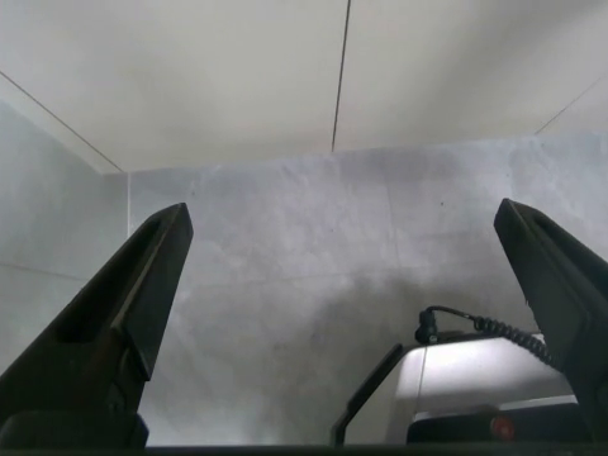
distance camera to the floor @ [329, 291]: 34 inches
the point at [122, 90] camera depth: 22 inches
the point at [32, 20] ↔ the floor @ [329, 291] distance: 25 inches
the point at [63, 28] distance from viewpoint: 17 inches
